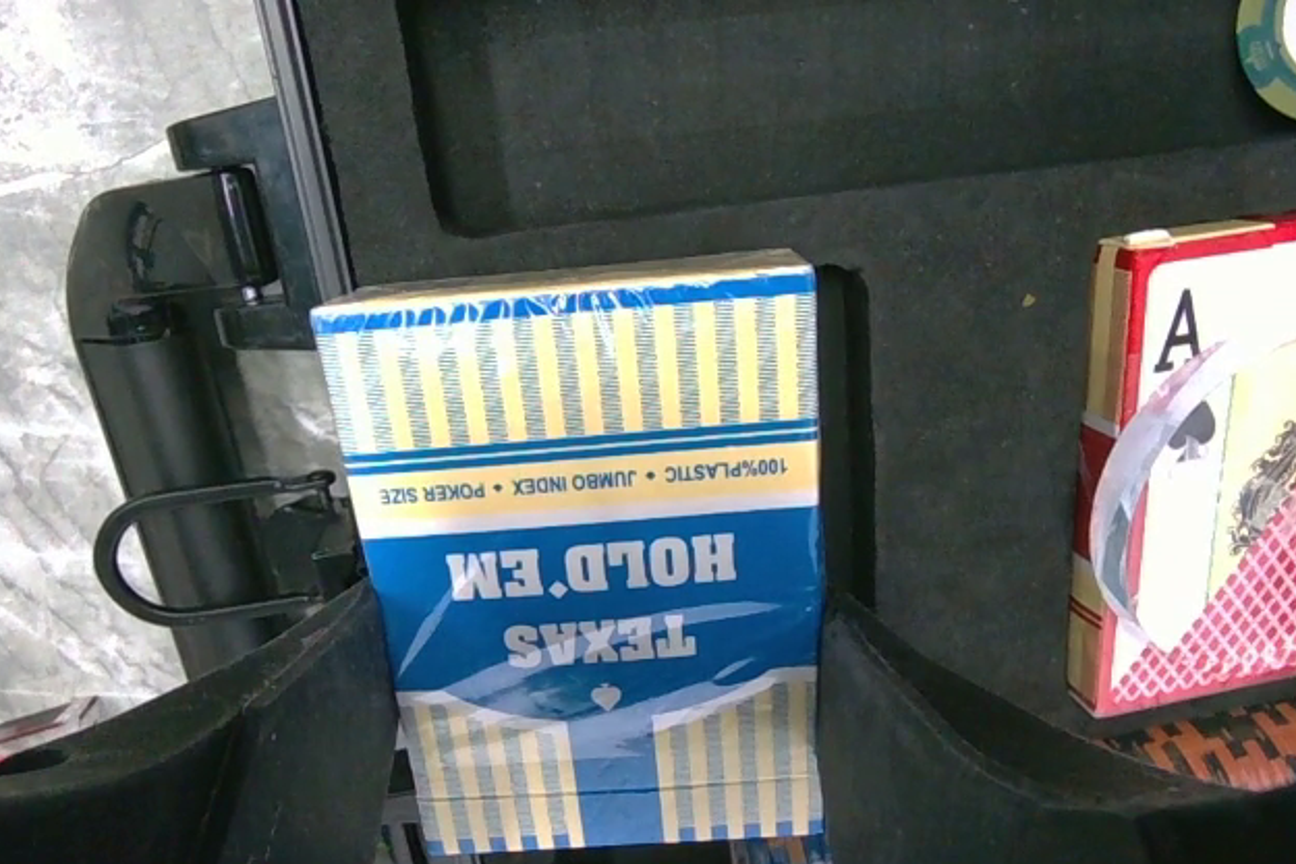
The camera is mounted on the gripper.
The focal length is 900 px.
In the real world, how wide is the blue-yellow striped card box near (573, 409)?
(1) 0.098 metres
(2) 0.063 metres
2
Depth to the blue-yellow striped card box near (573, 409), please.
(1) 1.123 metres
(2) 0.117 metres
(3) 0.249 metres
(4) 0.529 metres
2
